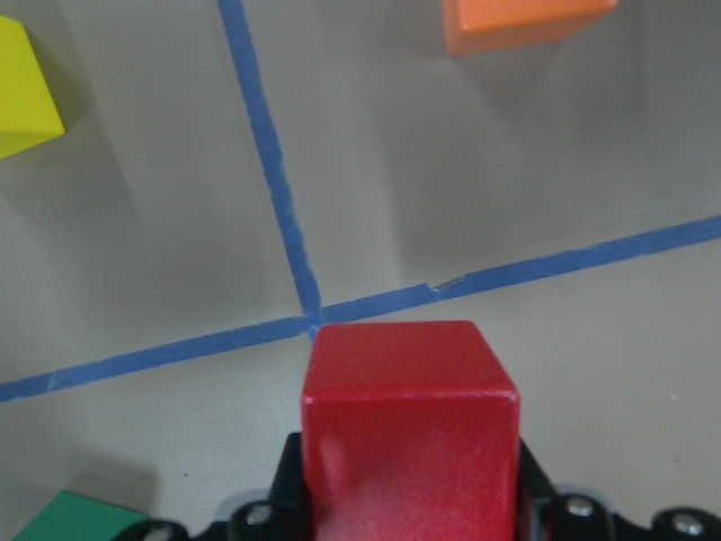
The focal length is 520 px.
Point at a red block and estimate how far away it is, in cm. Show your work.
Position in the image: (411, 405)
Edges: (302, 431), (517, 431)
Span in pixels = 517 − 302 = 215 px
Actual span ≈ 4.9 cm
Depth = focal length × actual span ÷ span in pixels = 520 × 4.9 ÷ 215 = 11.9 cm
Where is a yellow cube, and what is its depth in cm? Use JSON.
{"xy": [30, 123], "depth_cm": 20.5}
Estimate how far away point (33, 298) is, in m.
0.25
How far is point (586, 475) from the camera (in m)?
0.25
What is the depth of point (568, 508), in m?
0.11
